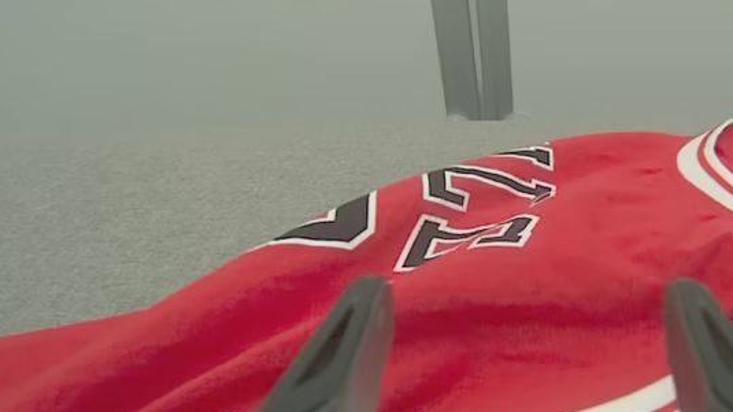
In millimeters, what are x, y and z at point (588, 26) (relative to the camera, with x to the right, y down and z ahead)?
(221, -180, 658)

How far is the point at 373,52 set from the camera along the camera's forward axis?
0.744 metres

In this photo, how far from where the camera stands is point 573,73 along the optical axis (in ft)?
2.252

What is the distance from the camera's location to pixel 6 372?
0.859 feet

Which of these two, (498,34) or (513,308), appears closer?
(513,308)

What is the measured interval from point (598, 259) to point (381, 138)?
0.709ft

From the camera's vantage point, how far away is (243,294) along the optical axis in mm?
239

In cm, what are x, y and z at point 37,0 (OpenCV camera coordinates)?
(-35.5, -22.5, 83.3)

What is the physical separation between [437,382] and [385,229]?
6.9 cm

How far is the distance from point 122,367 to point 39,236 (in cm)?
18.4

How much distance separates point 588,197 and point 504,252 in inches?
2.05

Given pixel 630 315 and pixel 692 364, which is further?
pixel 630 315

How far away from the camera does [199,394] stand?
0.708 ft

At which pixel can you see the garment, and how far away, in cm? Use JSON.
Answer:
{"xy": [582, 299], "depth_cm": 22.1}

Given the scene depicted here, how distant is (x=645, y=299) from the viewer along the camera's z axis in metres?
0.218

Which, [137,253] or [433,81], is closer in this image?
[137,253]

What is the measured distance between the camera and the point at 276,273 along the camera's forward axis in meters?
0.246

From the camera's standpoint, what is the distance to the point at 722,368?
0.079m
